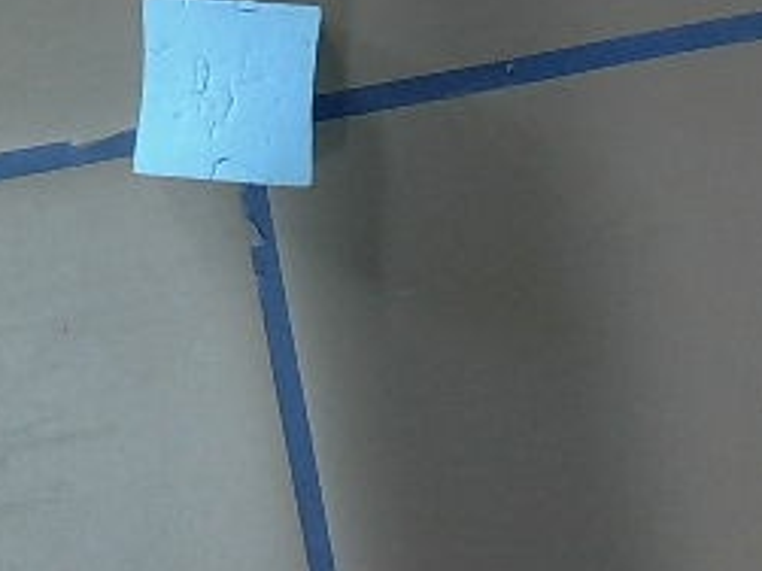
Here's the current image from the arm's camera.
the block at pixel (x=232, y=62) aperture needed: 2.2 in.
